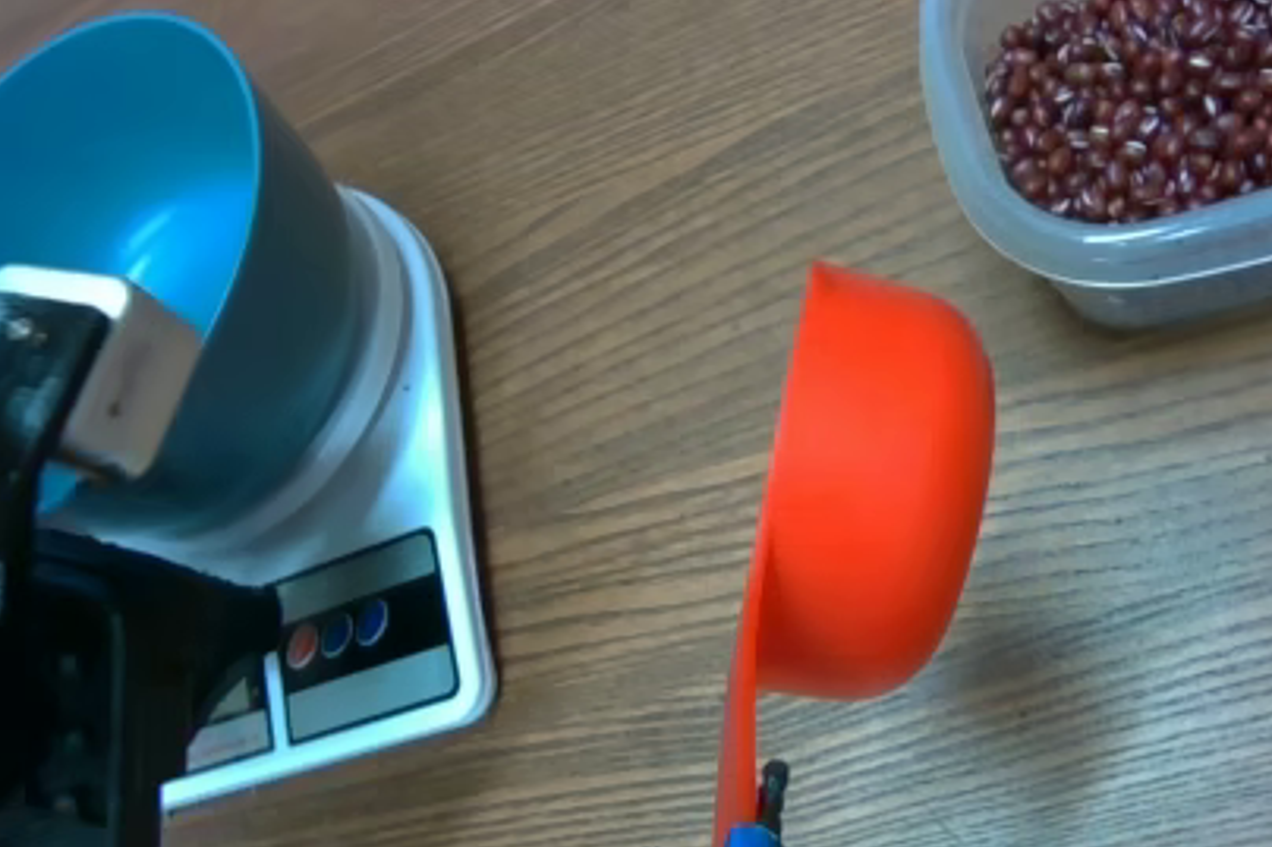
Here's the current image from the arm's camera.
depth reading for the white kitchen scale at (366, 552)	13 inches
